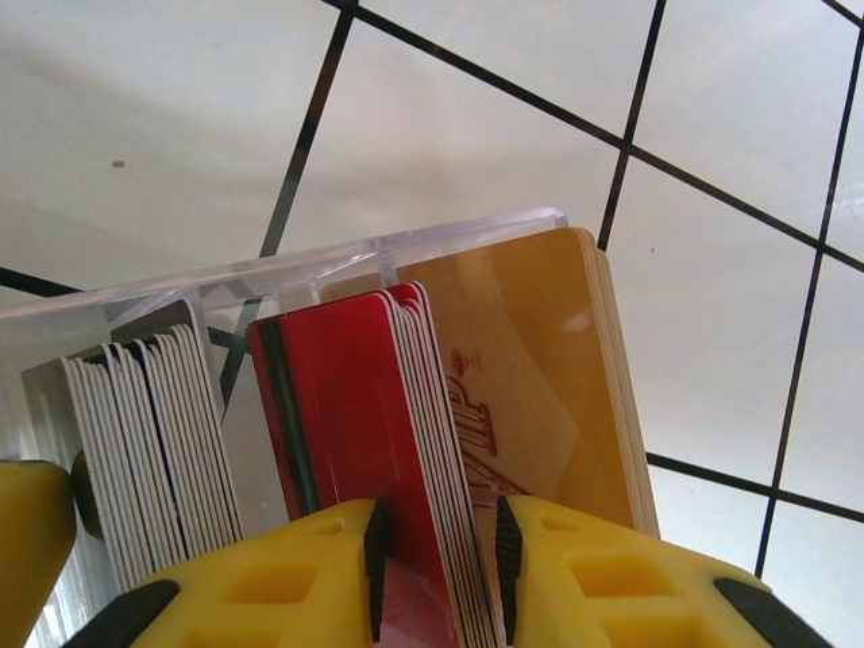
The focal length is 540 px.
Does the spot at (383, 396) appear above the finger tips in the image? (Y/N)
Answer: Y.
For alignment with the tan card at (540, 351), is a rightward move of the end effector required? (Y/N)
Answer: Y.
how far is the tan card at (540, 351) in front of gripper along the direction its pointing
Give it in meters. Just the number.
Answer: 0.014
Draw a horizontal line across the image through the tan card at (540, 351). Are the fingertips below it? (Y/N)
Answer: Y.
